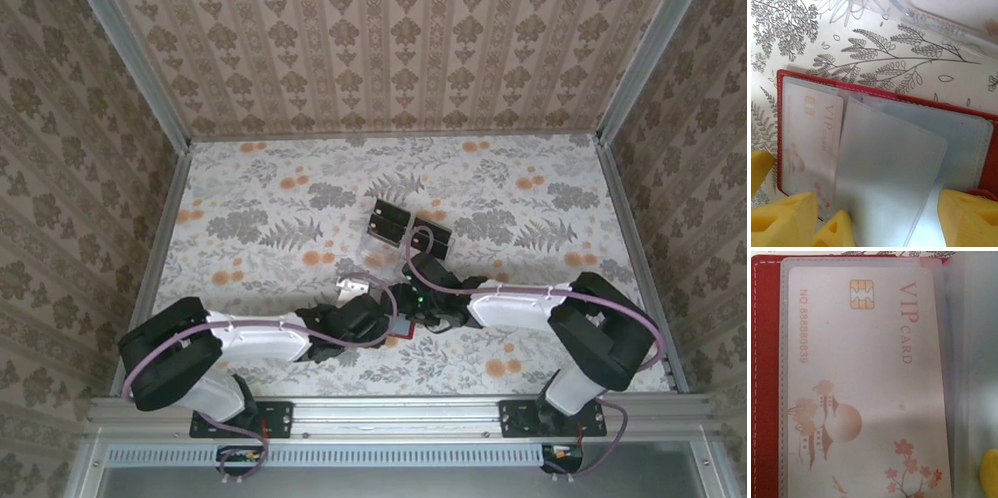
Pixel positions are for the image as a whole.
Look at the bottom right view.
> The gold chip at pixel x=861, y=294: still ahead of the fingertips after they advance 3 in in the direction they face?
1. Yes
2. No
2
